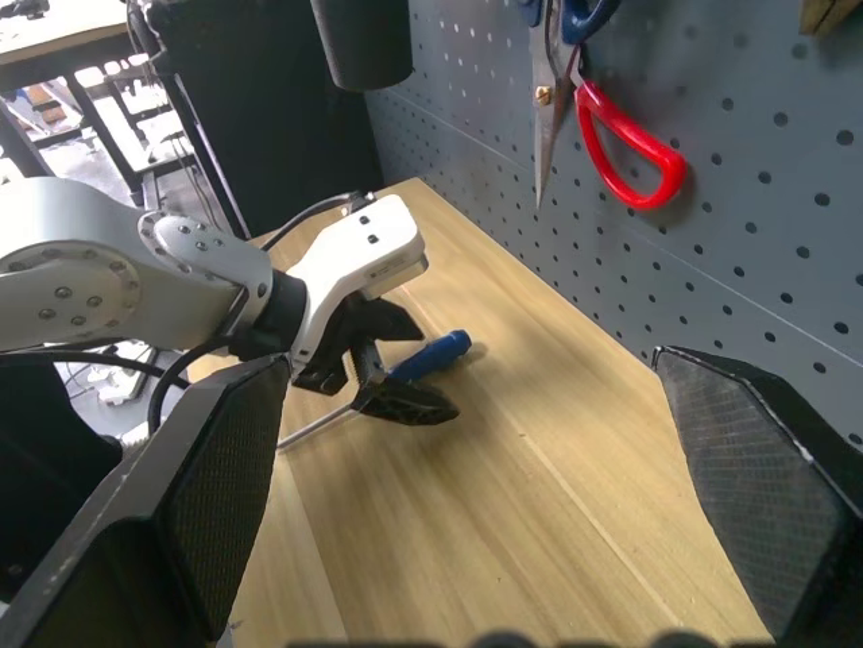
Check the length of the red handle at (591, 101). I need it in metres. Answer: around 0.068 metres
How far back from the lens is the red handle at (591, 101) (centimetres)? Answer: around 27.9 centimetres
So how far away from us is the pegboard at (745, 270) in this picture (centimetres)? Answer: around 25.8 centimetres
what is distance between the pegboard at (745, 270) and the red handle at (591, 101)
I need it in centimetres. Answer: around 11.6 centimetres
